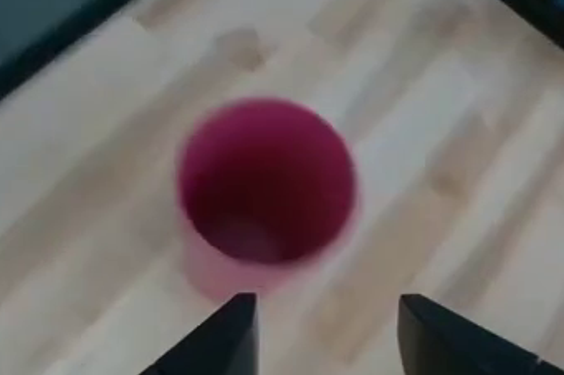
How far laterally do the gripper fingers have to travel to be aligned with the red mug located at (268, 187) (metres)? 0.023 m left
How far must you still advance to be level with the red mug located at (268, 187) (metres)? 0.198 m
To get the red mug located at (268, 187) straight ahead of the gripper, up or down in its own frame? down
